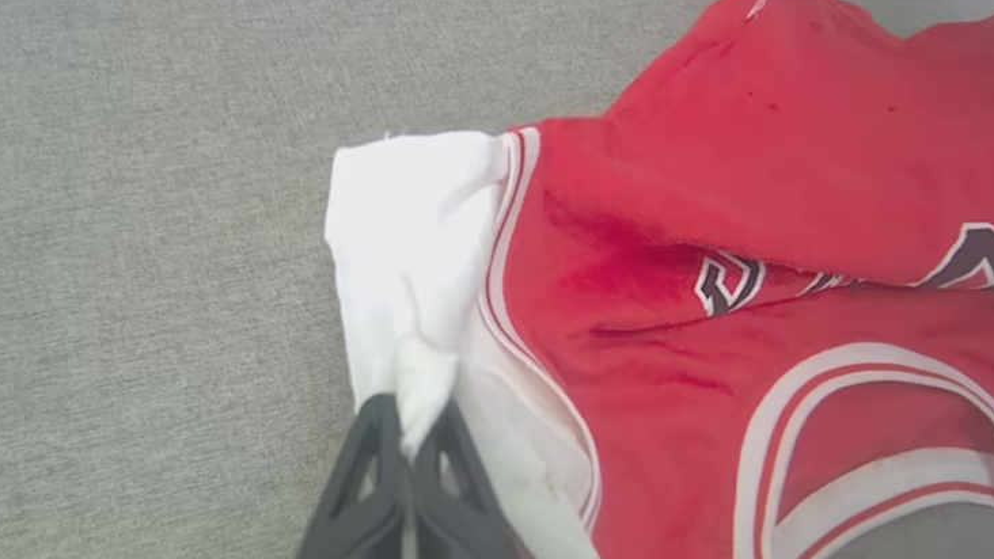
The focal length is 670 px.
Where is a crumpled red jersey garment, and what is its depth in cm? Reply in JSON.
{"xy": [789, 303], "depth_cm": 25.4}
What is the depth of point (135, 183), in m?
0.231
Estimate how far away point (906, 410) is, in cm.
25.1
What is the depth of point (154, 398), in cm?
20.4
